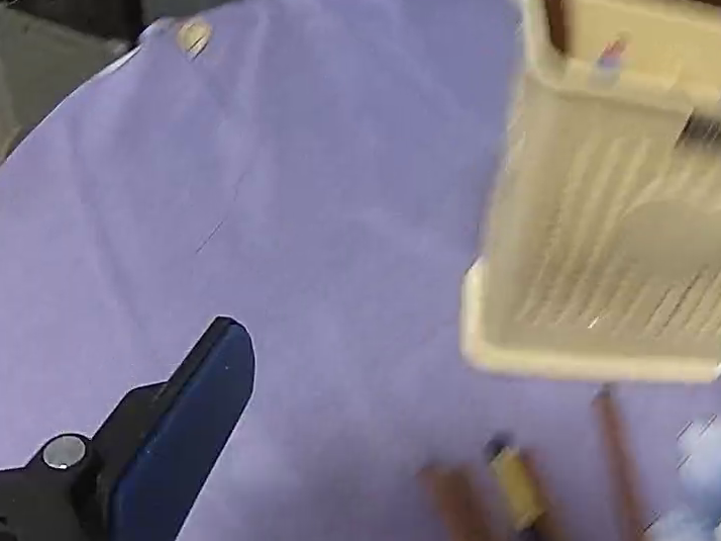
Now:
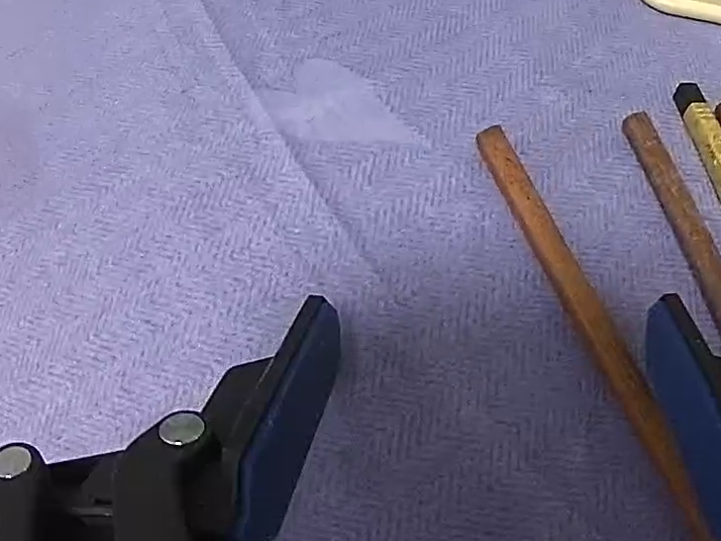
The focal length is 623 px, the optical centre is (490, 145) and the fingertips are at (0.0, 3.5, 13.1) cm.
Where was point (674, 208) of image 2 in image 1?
[476, 538]
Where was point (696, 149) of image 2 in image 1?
[500, 486]
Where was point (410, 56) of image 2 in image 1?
[295, 420]
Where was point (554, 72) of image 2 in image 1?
[399, 429]
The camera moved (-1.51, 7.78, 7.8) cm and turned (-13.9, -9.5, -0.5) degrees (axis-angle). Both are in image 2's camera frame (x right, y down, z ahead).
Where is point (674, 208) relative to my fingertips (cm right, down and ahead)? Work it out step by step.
Match in image 1: (476, 538)
Lens distortion: too large to triangulate
Estimated depth ≈ 14.9 cm
Right of the camera = (x - centre x) × depth / focal length = (674 - 490) × 14.9 / 623 = 4.4 cm
Down from the camera = (y - centre y) × depth / focal length = (208 - 145) × 14.9 / 623 = 1.5 cm
Offset = (right, down, depth) - fingertips = (4.4, 1.5, 14.9) - (0.0, 3.5, 13.1) = (4.4, -2.0, 1.8) cm
Between the fingers? no
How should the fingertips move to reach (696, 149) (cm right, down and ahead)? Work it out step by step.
Match in image 1: (500, 486)
Lens distortion: too large to triangulate
Estimated depth ≈ 16.5 cm
Right of the camera ≈ 5.7 cm
Down from the camera ≈ 0.1 cm
Offset = (right, down, depth) - fingertips = (5.7, 0.1, 16.5) - (0.0, 3.5, 13.1) = (5.7, -3.4, 3.4) cm
Between the fingers? no
